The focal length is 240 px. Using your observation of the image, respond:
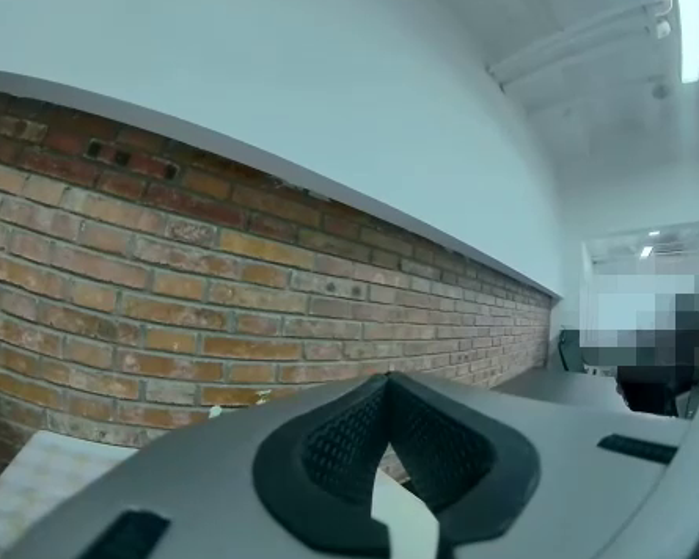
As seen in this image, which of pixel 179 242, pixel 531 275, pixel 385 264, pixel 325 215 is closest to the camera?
pixel 179 242

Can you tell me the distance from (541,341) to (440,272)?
176.2 centimetres

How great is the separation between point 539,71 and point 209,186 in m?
2.03

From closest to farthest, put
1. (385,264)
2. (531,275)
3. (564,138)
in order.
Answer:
1. (385,264)
2. (531,275)
3. (564,138)

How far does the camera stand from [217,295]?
1.648ft

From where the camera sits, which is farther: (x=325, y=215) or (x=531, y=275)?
(x=531, y=275)

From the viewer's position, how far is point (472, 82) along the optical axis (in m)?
0.93

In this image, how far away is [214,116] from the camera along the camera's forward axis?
0.36 metres

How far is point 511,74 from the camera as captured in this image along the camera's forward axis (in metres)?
1.06

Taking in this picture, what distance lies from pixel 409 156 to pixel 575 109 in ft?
7.82

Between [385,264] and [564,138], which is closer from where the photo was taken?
[385,264]

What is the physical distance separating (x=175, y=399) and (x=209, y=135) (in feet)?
1.78

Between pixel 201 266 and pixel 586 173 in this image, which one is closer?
pixel 201 266

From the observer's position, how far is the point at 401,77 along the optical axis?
0.63 metres

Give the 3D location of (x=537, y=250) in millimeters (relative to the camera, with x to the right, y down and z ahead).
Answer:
(1303, -187, 1341)

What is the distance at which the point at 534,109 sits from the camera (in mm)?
1494

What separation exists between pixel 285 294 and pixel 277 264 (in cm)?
7.5

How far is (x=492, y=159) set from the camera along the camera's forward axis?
97.0 cm

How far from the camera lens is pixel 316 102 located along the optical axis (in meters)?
0.47

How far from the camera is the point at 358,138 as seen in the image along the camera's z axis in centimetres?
53.6

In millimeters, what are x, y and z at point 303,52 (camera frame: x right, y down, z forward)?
(-132, -557, 445)

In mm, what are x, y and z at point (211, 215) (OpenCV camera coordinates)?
(-312, -137, 492)

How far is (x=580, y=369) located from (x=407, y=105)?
260.9 centimetres
